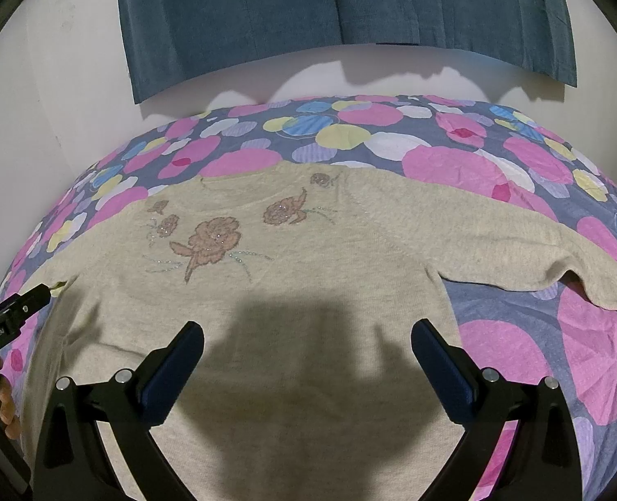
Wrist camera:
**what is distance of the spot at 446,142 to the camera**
about 0.366m

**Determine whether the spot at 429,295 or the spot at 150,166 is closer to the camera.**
the spot at 429,295

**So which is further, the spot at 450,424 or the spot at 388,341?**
the spot at 388,341

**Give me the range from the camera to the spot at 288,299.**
about 0.196m

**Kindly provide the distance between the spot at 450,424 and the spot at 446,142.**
about 0.423m

